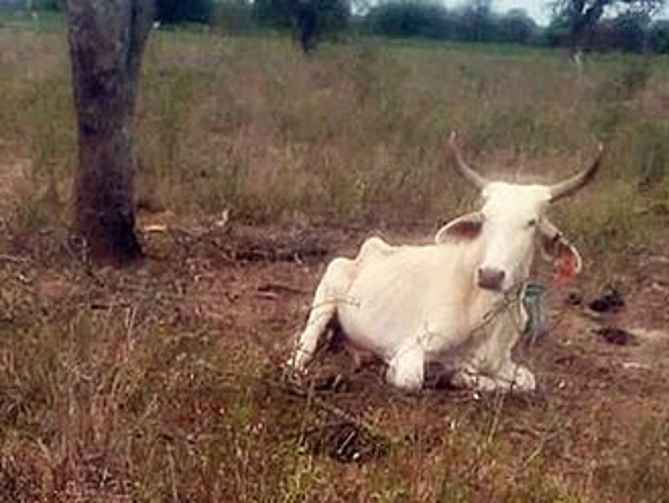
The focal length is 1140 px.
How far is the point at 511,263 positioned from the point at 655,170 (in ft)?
19.6

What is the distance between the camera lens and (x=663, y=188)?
8981 mm

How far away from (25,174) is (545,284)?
13.9 ft

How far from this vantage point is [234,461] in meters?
3.10

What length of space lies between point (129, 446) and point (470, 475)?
0.96 m

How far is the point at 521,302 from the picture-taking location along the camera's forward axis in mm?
4457

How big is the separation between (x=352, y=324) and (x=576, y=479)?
1.43 m

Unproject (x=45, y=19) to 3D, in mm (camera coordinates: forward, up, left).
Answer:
(34198, 6886, 8573)

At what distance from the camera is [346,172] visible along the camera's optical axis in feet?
29.0

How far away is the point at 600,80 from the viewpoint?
19660mm

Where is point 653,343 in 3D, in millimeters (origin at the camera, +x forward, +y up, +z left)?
(5577, -451, -1574)

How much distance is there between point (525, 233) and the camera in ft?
14.4

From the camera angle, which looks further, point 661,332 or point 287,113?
point 287,113

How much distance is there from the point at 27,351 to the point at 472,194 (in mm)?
4799

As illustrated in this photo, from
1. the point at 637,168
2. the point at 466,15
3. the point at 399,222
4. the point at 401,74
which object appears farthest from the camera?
the point at 466,15

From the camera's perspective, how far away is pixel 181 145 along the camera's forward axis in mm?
9846

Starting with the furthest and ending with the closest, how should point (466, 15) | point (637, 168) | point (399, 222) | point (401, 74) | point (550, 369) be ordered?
point (466, 15), point (401, 74), point (637, 168), point (399, 222), point (550, 369)

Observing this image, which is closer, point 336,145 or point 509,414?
point 509,414

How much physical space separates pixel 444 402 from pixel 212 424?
101cm

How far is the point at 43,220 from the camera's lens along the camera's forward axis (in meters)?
6.85

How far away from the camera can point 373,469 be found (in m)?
3.36

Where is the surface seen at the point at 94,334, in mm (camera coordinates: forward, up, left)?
(4134, -301, 865)

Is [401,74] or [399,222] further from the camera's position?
[401,74]
